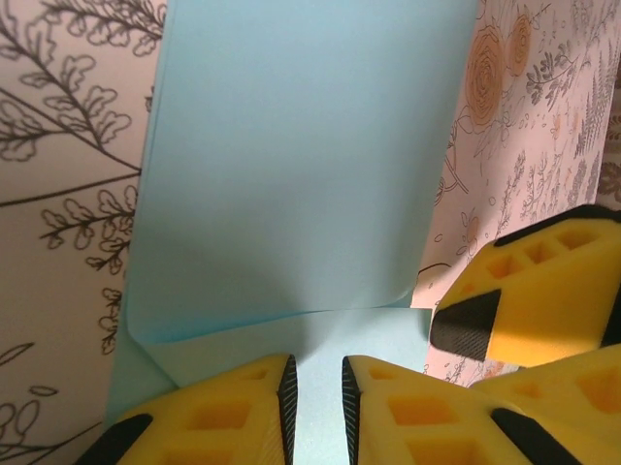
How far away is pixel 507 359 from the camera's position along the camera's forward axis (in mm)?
127

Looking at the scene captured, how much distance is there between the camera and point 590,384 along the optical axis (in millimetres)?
84

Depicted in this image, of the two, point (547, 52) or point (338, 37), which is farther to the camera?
point (547, 52)

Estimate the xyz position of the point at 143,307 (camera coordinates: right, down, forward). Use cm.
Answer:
(-3.0, 1.3, 6.6)

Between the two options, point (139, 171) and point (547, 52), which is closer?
point (139, 171)

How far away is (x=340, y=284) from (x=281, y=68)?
0.191 feet

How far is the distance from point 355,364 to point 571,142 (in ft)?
1.001

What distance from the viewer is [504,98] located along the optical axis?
0.567 feet

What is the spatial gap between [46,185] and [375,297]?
0.094m

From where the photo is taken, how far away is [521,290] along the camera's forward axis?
115 mm

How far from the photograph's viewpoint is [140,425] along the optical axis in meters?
0.061

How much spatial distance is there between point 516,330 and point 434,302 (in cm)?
4.1

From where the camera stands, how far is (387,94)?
0.105 meters

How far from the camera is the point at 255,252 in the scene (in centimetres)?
8.2

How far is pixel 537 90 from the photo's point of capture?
0.679ft

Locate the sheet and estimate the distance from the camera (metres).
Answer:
(291,165), 0.085 metres

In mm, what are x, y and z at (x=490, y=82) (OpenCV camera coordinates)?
(74, -63, 158)
